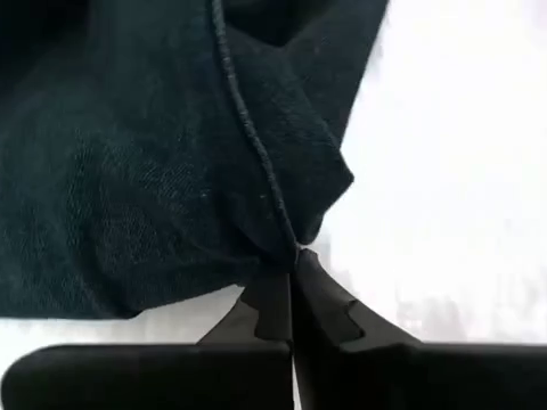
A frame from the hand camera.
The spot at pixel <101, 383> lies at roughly 3.4 centimeters from the camera.
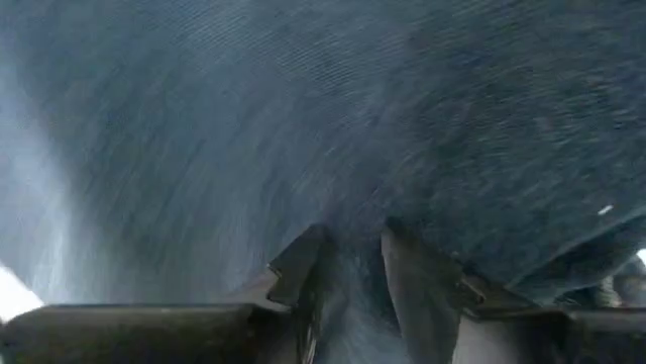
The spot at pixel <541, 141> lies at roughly 9.1 centimeters from the camera.
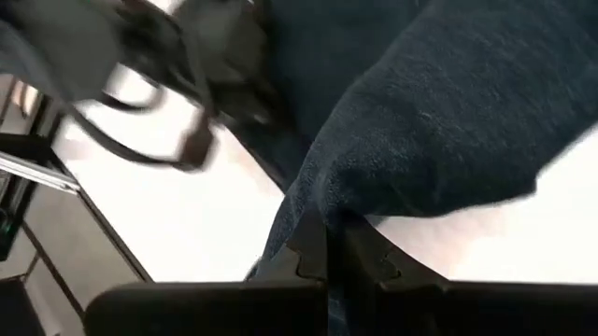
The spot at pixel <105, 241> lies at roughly 50.4 centimeters from the camera.
